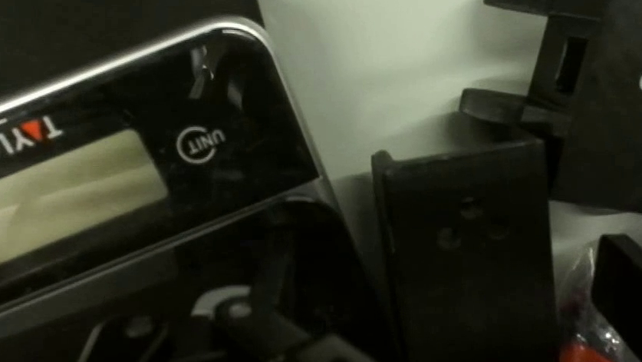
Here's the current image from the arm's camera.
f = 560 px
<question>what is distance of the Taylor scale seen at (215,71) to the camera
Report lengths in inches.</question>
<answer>Roughly 5.8 in from the viewpoint.</answer>
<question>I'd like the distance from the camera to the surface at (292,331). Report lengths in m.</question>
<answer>Estimated at 0.106 m.</answer>
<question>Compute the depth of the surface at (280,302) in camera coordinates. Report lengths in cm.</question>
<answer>12.5 cm.</answer>
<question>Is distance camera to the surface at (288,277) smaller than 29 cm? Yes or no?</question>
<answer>Yes.</answer>
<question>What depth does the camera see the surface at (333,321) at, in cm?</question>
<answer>Maybe 17.3 cm.</answer>
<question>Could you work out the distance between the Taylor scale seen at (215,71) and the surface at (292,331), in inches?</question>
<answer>Roughly 2.9 in.</answer>
